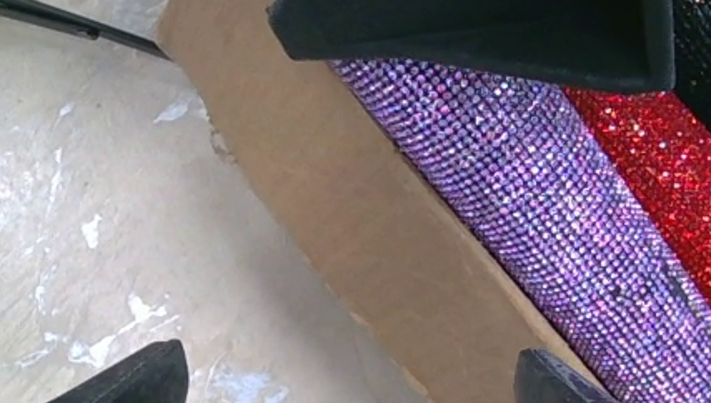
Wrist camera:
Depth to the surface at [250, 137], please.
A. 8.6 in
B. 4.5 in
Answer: A.
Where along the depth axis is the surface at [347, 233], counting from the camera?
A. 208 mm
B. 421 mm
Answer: A.
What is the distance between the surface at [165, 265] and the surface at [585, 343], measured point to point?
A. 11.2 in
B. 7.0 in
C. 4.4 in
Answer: B.
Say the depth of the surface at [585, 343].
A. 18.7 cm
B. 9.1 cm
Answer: A.
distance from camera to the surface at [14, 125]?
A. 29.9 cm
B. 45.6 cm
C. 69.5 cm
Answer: A.
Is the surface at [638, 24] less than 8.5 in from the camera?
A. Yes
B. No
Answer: A.
